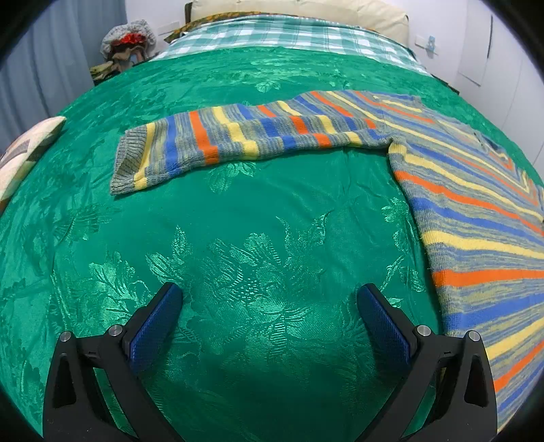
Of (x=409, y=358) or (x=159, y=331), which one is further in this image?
(x=159, y=331)

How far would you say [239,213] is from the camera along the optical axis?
0.379 feet

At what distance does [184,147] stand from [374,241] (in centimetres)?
14.6

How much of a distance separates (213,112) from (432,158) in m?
0.23

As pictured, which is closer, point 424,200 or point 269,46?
point 424,200

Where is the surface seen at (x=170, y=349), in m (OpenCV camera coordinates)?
(-0.045, 0.058, 0.076)

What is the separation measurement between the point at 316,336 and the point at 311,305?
0.01m

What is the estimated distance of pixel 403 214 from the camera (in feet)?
0.38

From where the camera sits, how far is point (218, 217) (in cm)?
11.4

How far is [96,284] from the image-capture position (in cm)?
8.6

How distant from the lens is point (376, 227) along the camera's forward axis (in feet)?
0.36

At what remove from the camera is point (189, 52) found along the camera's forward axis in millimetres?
742

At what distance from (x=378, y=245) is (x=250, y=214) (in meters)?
0.07

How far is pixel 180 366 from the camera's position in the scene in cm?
7.2

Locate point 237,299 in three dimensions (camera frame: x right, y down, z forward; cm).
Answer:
(-1.4, 3.4, 9.0)

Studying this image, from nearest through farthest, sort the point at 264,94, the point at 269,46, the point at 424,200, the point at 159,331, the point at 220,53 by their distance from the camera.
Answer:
the point at 159,331, the point at 424,200, the point at 264,94, the point at 220,53, the point at 269,46

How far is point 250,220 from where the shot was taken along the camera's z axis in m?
0.11

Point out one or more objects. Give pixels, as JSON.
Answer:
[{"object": "green checked sheet", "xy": [289, 34]}, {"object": "cream pillow", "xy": [299, 10]}]
